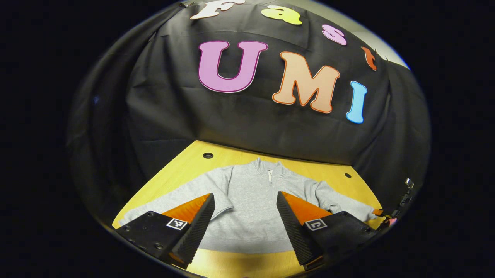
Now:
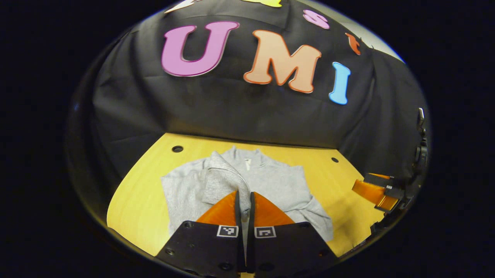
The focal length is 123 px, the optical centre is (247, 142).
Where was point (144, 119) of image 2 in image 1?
[176, 125]
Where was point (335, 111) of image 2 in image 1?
[351, 129]
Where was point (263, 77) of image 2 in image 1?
[289, 98]
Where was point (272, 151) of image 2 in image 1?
[292, 164]
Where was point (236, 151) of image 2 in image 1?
[260, 162]
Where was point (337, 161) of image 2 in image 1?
[349, 177]
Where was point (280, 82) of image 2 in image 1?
[302, 103]
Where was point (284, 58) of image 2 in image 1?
[306, 80]
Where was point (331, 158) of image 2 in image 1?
[345, 174]
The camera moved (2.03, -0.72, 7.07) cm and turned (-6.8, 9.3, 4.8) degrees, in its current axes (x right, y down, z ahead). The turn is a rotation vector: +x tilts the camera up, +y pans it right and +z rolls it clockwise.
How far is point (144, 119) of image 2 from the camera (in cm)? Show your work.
Match in image 1: (176, 125)
Lens distortion: too large to triangulate
Estimated depth ≈ 44.0 cm
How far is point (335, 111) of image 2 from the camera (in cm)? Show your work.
Match in image 1: (351, 129)
Lens distortion: too large to triangulate
Estimated depth ≈ 50.3 cm
